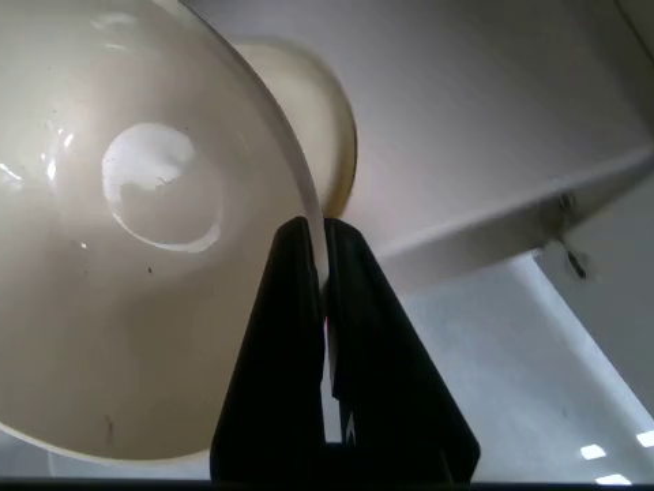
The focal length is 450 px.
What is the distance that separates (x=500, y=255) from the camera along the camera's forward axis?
0.502 metres

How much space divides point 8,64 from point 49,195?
5.2cm

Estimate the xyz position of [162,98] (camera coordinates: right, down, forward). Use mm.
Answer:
(-59, -53, 156)

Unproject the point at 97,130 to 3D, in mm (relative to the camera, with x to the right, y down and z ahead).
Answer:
(-89, -45, 165)

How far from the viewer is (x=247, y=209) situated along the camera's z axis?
0.540 feet

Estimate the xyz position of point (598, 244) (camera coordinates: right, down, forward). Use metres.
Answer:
(0.192, -0.001, 0.338)

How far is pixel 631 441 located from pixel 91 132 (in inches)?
25.10

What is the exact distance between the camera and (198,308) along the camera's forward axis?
0.171 metres

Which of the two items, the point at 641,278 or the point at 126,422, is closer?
the point at 126,422

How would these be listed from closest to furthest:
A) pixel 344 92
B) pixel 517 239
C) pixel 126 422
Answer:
pixel 126 422 → pixel 344 92 → pixel 517 239

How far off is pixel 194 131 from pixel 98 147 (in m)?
0.042

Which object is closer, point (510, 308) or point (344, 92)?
point (344, 92)

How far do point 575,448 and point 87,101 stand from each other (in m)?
0.626

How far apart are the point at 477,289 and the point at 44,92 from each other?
566mm

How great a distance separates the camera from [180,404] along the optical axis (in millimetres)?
148

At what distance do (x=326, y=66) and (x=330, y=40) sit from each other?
0.018 meters

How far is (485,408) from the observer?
592mm

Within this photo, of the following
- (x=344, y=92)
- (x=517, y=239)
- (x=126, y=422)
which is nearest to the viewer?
(x=126, y=422)

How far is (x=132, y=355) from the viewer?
0.542 ft

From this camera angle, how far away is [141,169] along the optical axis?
0.564ft

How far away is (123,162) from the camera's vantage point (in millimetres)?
172

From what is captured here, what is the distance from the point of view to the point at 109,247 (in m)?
0.180

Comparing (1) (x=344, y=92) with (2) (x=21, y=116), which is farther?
(1) (x=344, y=92)
